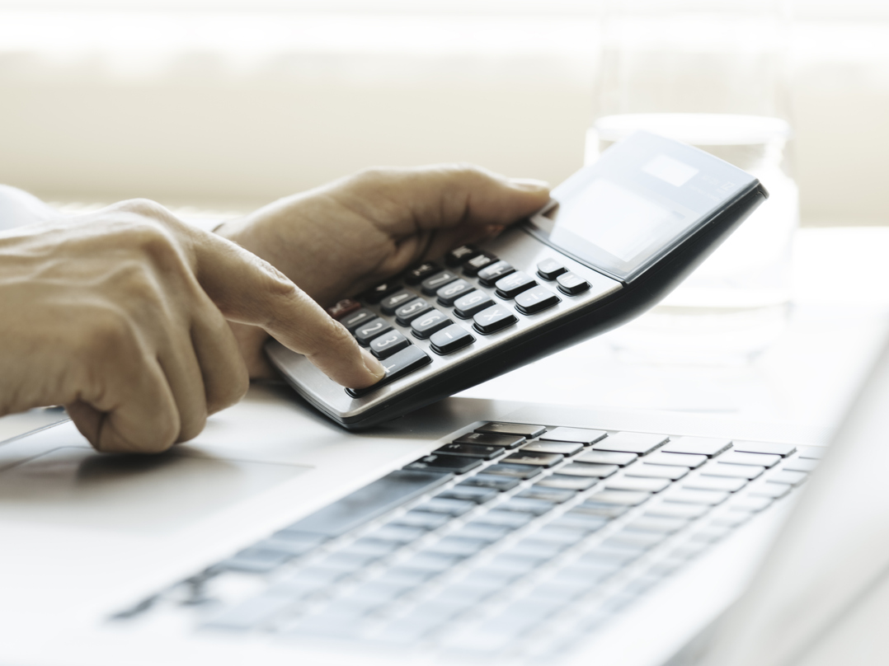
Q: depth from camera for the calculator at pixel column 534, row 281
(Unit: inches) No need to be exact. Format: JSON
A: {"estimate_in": 19}
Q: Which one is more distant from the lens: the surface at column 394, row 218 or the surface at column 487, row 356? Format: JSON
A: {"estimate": "surface at column 394, row 218"}
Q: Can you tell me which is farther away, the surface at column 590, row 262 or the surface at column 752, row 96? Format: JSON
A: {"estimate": "surface at column 752, row 96"}
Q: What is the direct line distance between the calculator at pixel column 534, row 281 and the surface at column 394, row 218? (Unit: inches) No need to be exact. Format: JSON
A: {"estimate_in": 4}
